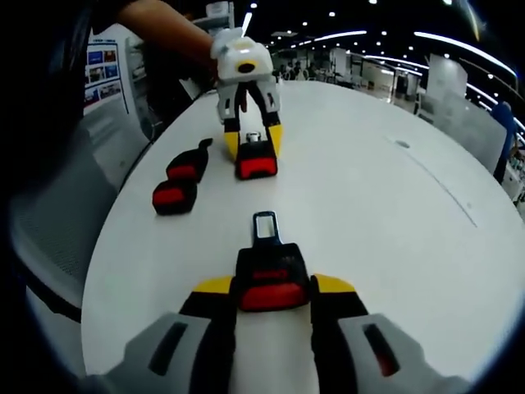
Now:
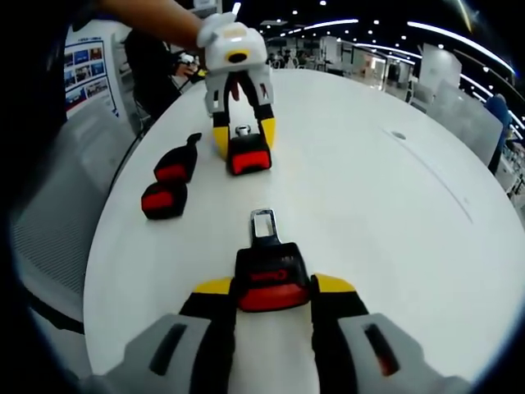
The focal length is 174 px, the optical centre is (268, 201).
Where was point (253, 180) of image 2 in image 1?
[259, 184]
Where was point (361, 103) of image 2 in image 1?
[368, 114]
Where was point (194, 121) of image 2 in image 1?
[206, 127]
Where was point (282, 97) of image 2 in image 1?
[291, 107]
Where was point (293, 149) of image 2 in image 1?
[299, 156]
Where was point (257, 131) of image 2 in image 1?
[265, 138]
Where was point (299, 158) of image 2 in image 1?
[305, 164]
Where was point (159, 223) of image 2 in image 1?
[168, 219]
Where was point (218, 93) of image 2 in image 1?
[229, 102]
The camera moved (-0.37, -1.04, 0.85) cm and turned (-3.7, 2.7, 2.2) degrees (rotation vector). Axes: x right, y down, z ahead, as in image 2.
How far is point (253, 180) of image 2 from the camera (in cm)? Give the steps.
In image 1: (259, 184)
Lens distortion: small
Corrected for the turn = (259, 184) rotated by (3.7, -2.7, -2.2) degrees = (250, 173)
Shift in y = 173 - 180 = -7 px, too small to triangulate
Estimated depth ~ 20.4 cm
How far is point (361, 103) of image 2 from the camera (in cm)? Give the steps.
In image 1: (368, 114)
Lens distortion: too large to triangulate
Estimated depth ~ 44.8 cm
